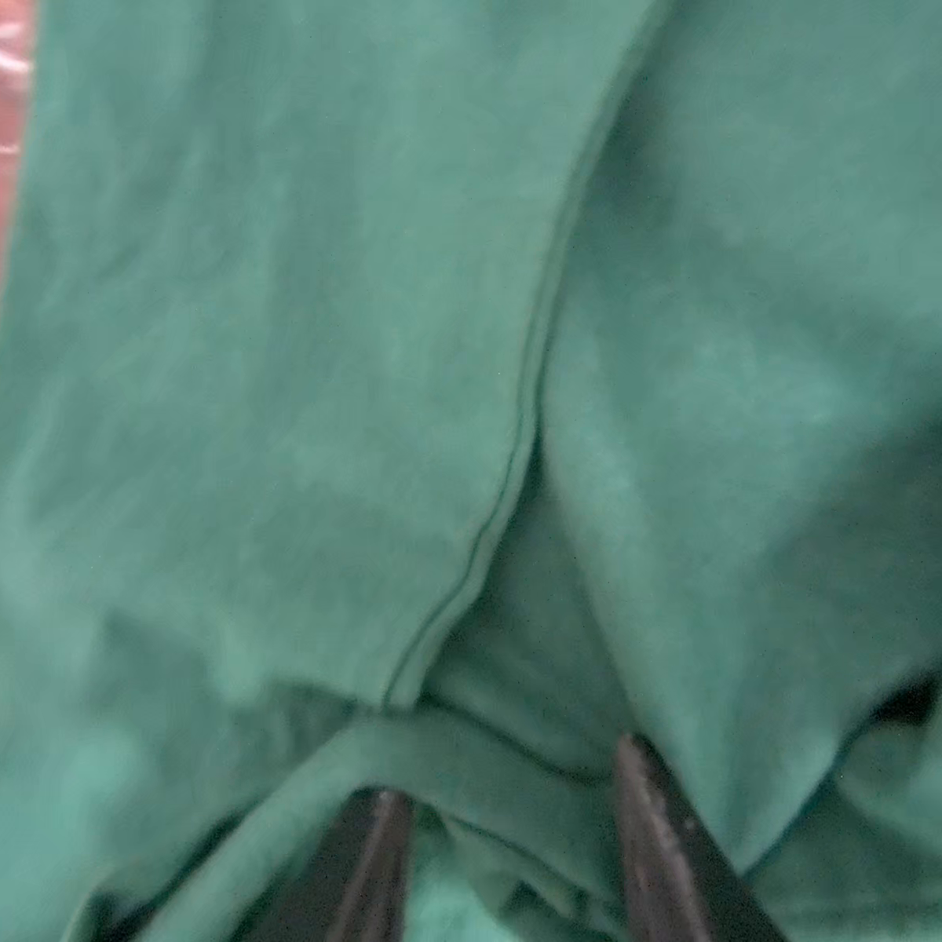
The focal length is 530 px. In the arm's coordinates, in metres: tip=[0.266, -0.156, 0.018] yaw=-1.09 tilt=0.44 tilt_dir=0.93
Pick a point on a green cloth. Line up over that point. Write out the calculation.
Green cloth: at (582, 370)
Where the gripper would land: (518, 747)
Error right in the picture ≈ 0.012 m
Error up in the picture ≈ 0.067 m
Picture right, in the arm's axes = (cos(yaw), sin(yaw)) = (cos(-1.09), sin(-1.09)) = (0.462, -0.887)
Picture up, in the arm's axes = (-sin(yaw), cos(yaw)) = (0.887, 0.462)
Move = error right × picture right + error up × picture up = 0.012 × (0.462, -0.887) + 0.067 × (0.887, 0.462) = (0.065, 0.020) m
Goal = tip + move = (0.266, -0.156) + (0.065, 0.020) = (0.331, -0.136) m
Distance to move = √(0.065² + 0.020²) = 0.068 m
Lined up already (within 0.02 m)? 0.068 ≥ 0.02, so no
